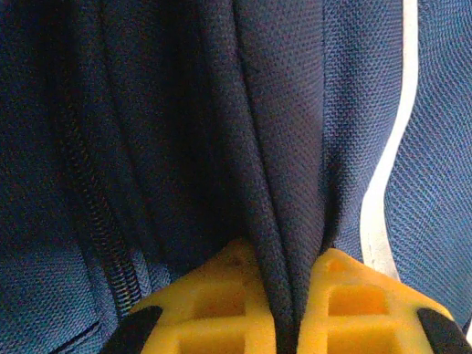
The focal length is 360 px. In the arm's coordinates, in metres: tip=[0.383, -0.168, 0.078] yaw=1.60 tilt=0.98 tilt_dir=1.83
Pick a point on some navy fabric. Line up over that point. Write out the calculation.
Navy fabric: pixel (277, 182)
Where the gripper would land: (217, 241)
Gap right in the picture ≈ -0.010 m (measured parallel to the ground, though from here the point appears right of the landing spot)
Gap up in the picture ≈ 0.029 m
Picture right, in the arm's axes = (cos(yaw), sin(yaw)) = (cos(1.60), sin(1.60)) = (-0.029, 1.000)
Picture up, in the arm's axes = (-sin(yaw), cos(yaw)) = (-1.000, -0.029)
Move = gap right × picture right + gap up × picture up = -0.010 × (-0.029, 1.000) + 0.029 × (-1.000, -0.029) = (-0.029, -0.011) m
Goal = tip + move = (0.383, -0.168) + (-0.029, -0.011) = (0.354, -0.179) m
Length of the move = √((-0.029)² + (-0.011)²) = 0.031 m
Already lined up (within 0.02 m)? 0.031 ≥ 0.02, so no
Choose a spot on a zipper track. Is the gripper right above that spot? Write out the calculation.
Zipper track: pixel (85, 190)
Where the gripper would land: (217, 241)
Gap right in the picture ≈ -0.022 m
Gap up in the picture ≈ 0.017 m
Picture right, in the arm's axes = (cos(yaw), sin(yaw)) = (cos(1.60), sin(1.60)) = (-0.029, 1.000)
Picture up, in the arm's axes = (-sin(yaw), cos(yaw)) = (-1.000, -0.029)
Move = gap right × picture right + gap up × picture up = -0.022 × (-0.029, 1.000) + 0.017 × (-1.000, -0.029) = (-0.016, -0.022) m
Goal = tip + move = (0.383, -0.168) + (-0.016, -0.022) = (0.367, -0.190) m
Length of the move = √((-0.016)² + (-0.022)²) = 0.027 m
Lined up (within 0.02 m)? 0.027 ≥ 0.02, so no
